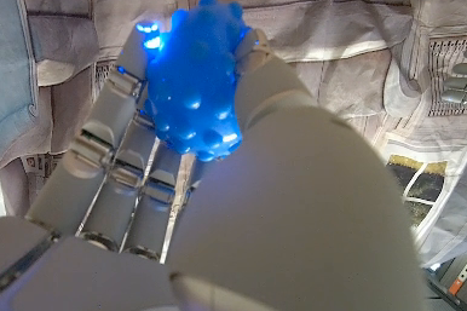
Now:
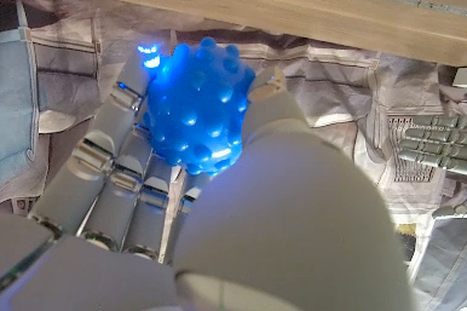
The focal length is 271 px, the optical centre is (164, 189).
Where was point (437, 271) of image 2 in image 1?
[463, 210]
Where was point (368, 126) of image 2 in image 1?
[404, 53]
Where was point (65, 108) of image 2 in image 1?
[63, 56]
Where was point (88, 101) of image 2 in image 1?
[86, 46]
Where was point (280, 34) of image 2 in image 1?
out of view
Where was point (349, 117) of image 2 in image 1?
[382, 45]
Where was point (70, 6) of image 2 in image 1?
out of view
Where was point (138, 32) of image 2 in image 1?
out of view
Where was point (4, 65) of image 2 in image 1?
out of view
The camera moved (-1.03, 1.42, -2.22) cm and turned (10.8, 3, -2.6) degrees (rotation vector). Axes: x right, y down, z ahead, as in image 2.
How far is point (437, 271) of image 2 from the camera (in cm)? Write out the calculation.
Match in image 1: (463, 210)
Lens distortion: small, but non-square pixels can throw off triangulation
Estimated depth ≈ 91.6 cm
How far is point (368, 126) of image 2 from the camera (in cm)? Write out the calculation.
Match in image 1: (404, 53)
Lens distortion: small, but non-square pixels can throw off triangulation
Estimated depth ≈ 76.1 cm
